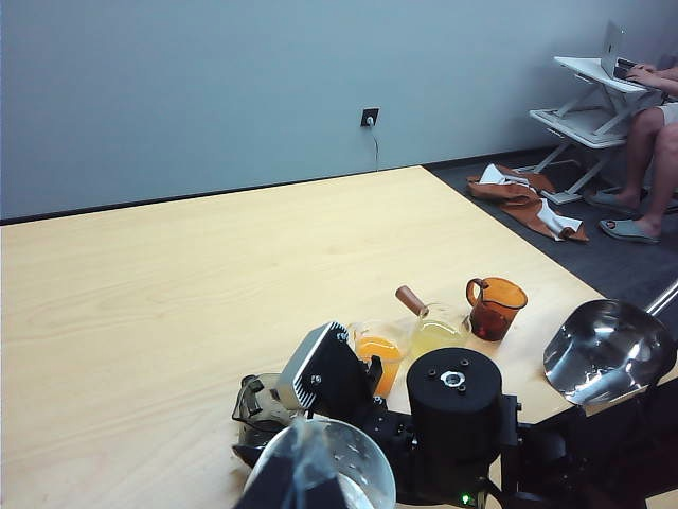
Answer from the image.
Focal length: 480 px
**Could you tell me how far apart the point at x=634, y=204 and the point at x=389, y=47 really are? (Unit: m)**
1.712 m

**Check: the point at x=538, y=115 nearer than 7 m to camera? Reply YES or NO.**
YES

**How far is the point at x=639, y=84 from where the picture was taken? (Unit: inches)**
94.5 in

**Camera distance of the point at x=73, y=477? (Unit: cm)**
38.8 cm

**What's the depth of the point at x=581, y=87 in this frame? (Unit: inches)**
121.4 in

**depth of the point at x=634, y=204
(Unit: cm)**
279.1 cm

